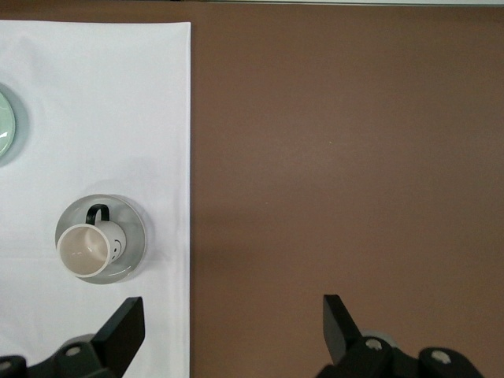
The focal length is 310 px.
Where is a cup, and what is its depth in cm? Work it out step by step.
Location: (91, 244)
Opposite edges: (75, 225), (110, 263)
Size in the image = sqrt((110 - 75)^2 + (263 - 225)^2) = 52 px
Physical size ≈ 9.5 cm
Distance from the camera = focal length * physical size / size in the image = 310 * 9.5 / 52 = 56.6 cm
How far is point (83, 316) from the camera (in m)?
0.638
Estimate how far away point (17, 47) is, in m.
0.612
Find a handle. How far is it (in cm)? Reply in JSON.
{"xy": [93, 210], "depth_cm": 56.4}
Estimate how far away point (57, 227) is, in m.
0.622
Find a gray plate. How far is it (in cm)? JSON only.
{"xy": [123, 214], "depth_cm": 62.0}
